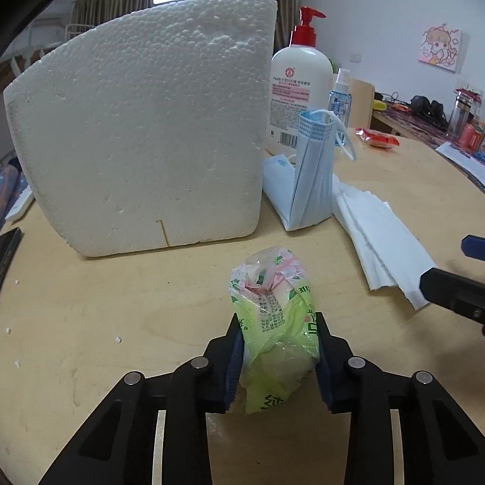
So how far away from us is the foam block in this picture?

8.9 cm.

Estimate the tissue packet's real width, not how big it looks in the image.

3.4 cm.

